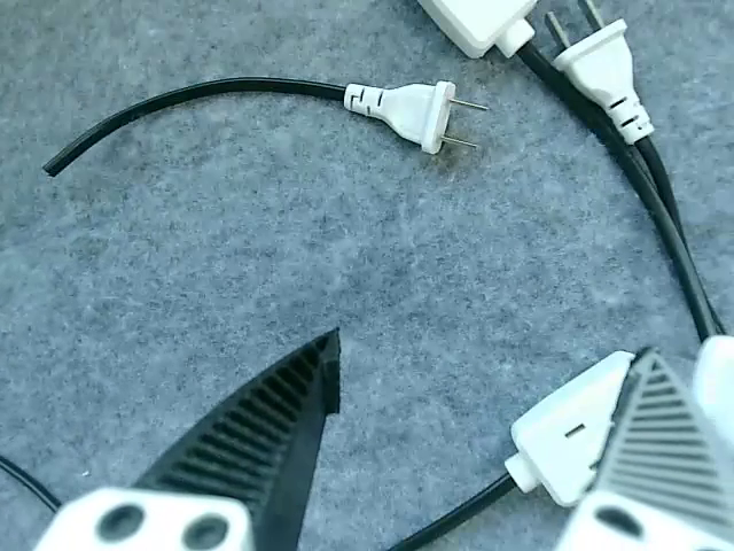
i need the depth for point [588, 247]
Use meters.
Looks like 0.181 meters.

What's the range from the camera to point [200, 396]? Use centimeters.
About 20.0 centimeters.

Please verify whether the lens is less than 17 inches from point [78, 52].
yes

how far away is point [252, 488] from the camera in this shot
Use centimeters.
8.4 centimeters.

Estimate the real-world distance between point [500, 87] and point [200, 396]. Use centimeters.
That's roughly 16.0 centimeters.

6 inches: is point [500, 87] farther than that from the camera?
yes

